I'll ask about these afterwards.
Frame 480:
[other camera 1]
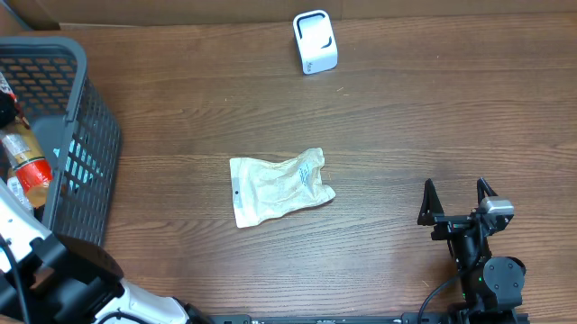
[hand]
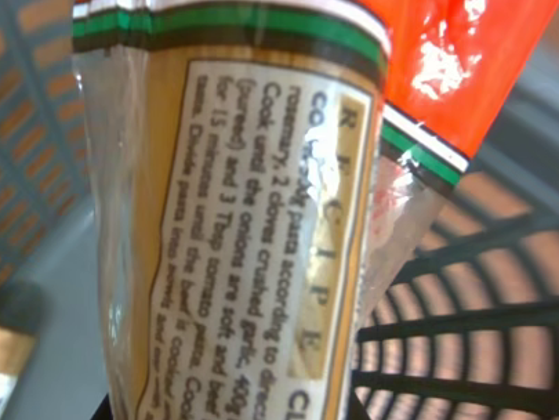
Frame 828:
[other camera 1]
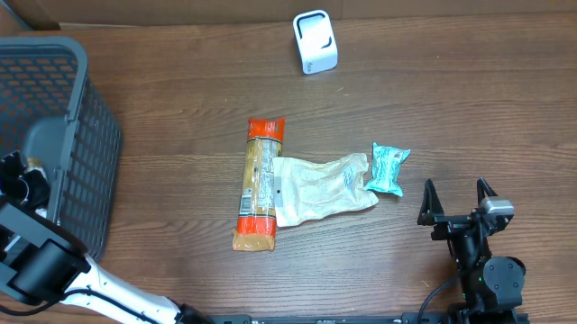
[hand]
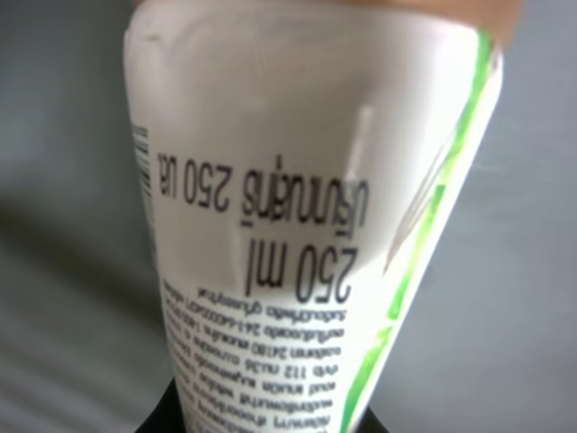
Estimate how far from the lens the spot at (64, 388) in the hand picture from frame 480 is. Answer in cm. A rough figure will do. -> 30 centimeters
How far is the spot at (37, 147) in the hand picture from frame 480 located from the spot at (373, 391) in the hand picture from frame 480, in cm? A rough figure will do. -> 23 centimeters
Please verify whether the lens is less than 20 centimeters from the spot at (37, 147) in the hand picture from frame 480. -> no
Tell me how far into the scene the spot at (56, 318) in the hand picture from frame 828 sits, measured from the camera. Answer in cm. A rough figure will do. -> 14 centimeters
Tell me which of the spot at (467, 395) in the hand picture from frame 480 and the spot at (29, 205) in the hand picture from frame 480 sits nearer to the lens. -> the spot at (467, 395) in the hand picture from frame 480
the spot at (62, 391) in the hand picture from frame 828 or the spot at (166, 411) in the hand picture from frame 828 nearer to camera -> the spot at (166, 411) in the hand picture from frame 828
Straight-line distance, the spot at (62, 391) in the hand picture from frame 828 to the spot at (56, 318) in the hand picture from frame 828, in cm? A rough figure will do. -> 3 centimeters
